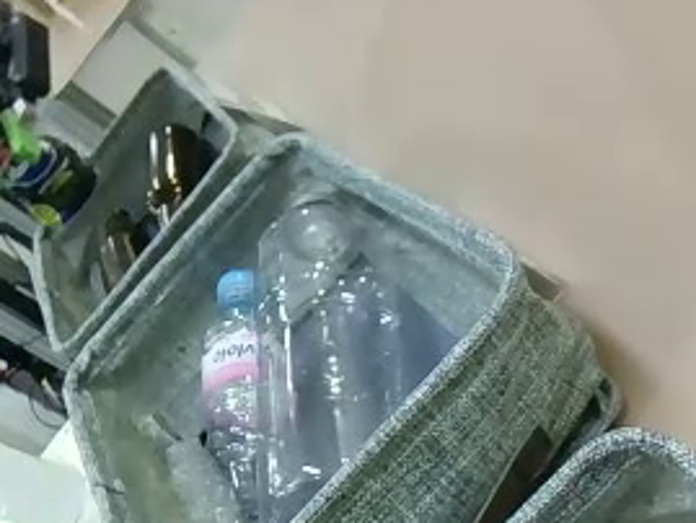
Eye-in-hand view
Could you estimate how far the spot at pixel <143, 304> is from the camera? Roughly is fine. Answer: 24 in
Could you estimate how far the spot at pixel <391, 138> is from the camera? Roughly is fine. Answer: 26 in
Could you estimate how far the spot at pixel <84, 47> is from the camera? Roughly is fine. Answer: 90 in
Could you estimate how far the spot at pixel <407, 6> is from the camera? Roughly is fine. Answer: 30 in
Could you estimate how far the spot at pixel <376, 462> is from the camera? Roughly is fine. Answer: 14 in
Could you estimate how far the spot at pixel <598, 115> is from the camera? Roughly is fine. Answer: 21 in
